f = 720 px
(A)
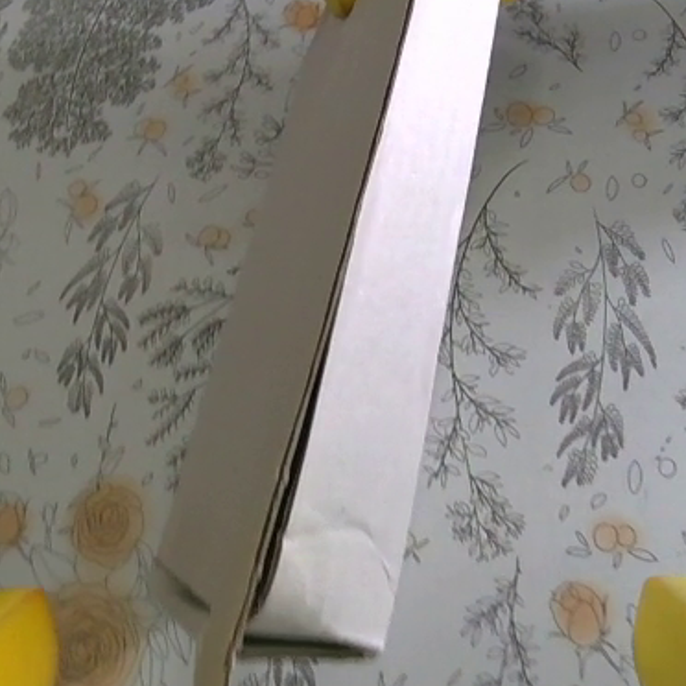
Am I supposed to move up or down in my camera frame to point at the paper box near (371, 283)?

up

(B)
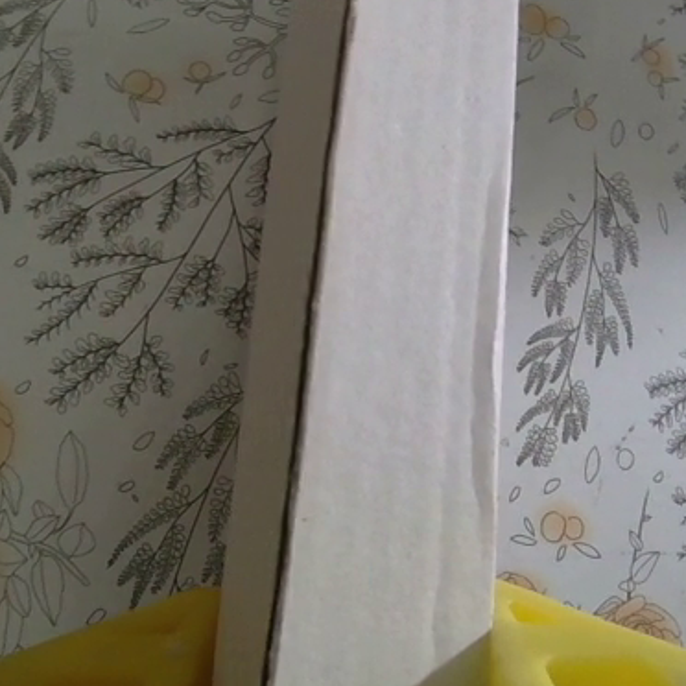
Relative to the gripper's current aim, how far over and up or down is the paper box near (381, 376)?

right by 0.4 centimeters; up by 3.6 centimeters

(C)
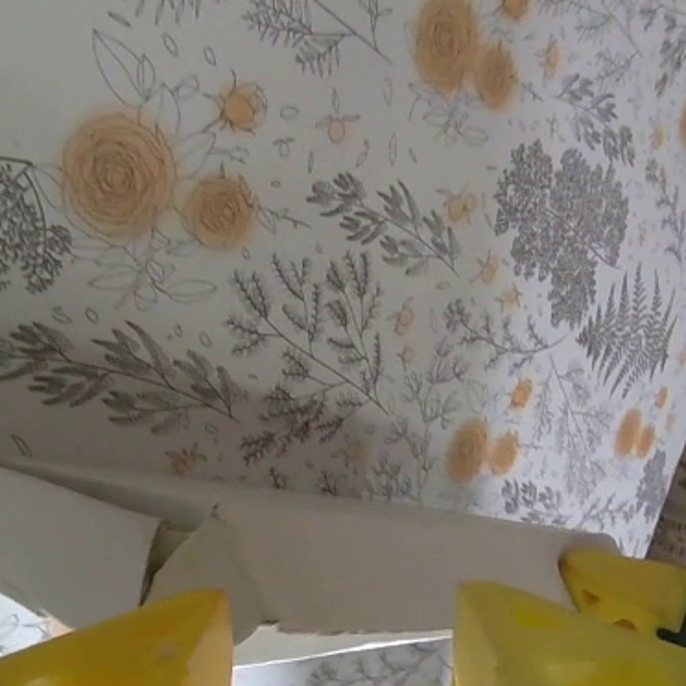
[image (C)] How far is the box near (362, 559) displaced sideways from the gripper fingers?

right by 0.5 centimeters

